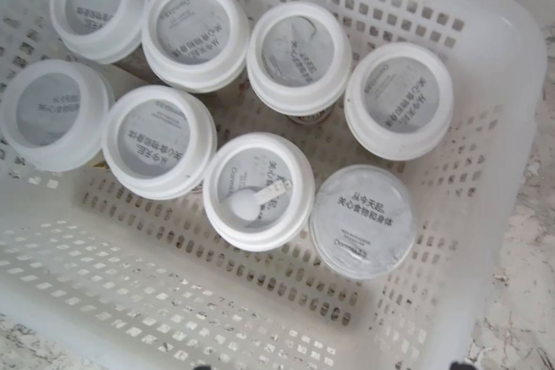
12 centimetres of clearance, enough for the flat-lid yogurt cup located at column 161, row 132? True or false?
True
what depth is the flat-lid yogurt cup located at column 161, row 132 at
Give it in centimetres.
22.3 centimetres
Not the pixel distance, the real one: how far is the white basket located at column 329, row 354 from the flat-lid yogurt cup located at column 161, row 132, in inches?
7.4 inches
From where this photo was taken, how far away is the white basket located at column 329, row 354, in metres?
0.252 metres
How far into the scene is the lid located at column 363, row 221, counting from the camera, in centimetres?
23.0 centimetres
